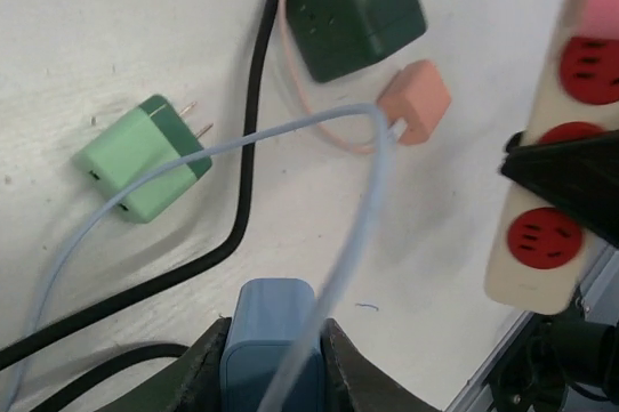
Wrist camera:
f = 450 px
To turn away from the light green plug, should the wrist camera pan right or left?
right
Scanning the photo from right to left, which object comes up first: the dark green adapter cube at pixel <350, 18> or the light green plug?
the dark green adapter cube
